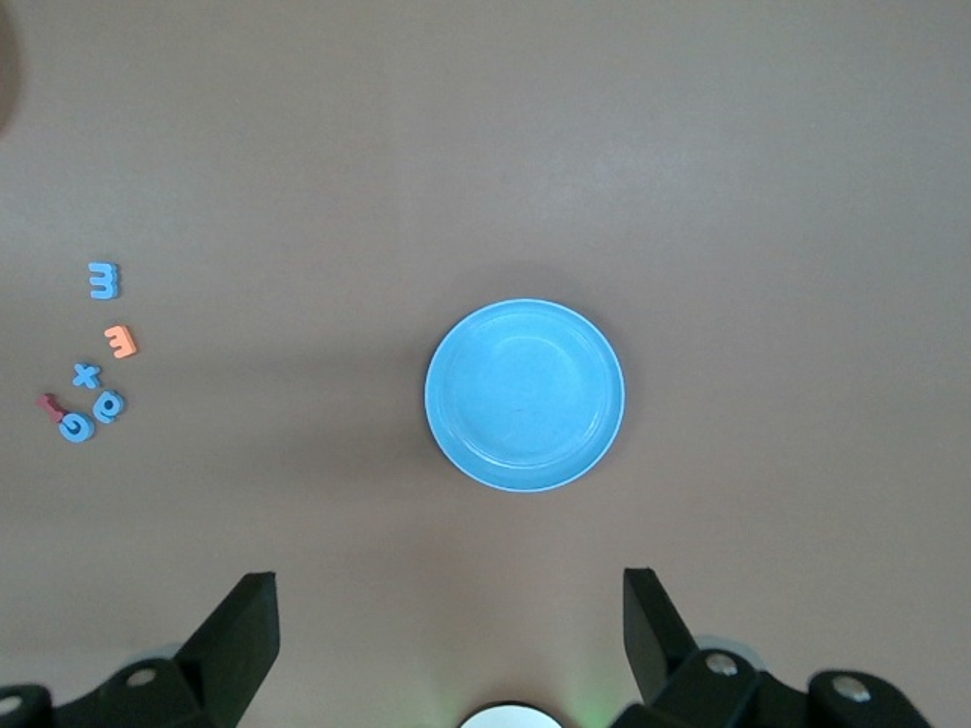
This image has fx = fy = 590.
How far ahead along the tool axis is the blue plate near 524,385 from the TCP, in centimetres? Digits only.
43.6
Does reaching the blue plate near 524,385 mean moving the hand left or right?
right
